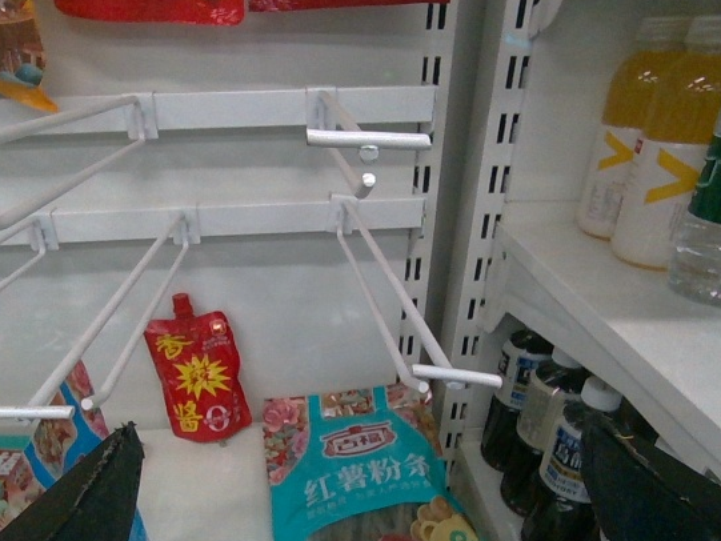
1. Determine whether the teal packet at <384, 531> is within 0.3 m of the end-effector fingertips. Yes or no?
No.
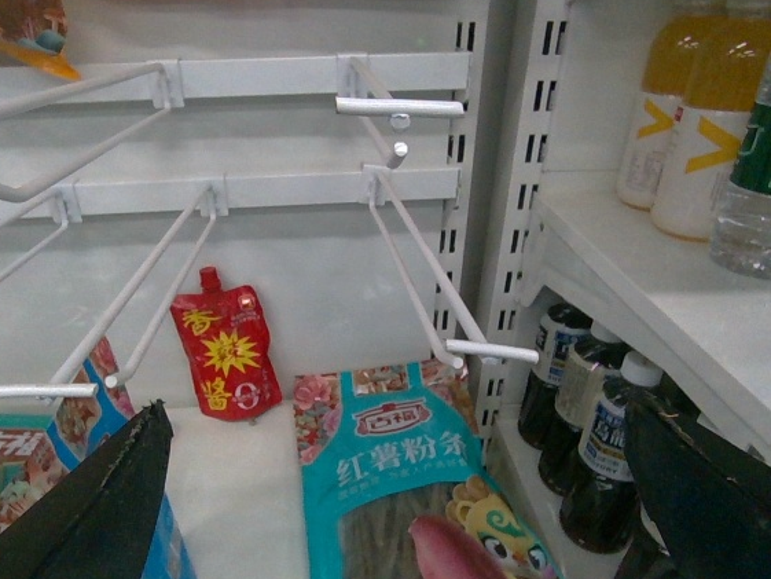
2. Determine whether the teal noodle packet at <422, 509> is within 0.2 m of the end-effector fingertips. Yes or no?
No.
